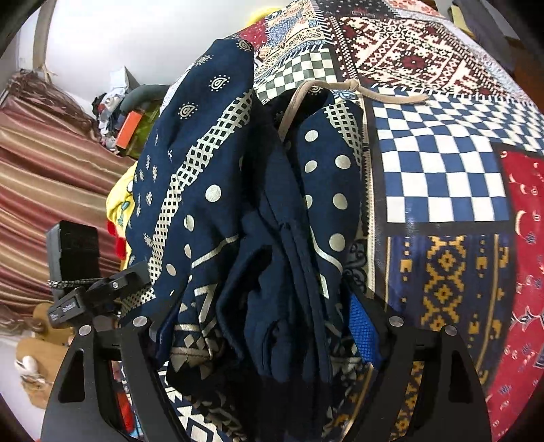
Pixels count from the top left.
1. I want to know how far pixel (263, 93) is from the camera. Use inches.
10.3
2. how far away is pixel (140, 118) from the beige drawstring at pixel (352, 85)
Use inches.
58.9
3. need distance pixel (263, 93) to pixel (336, 275)
Use inches.
10.9
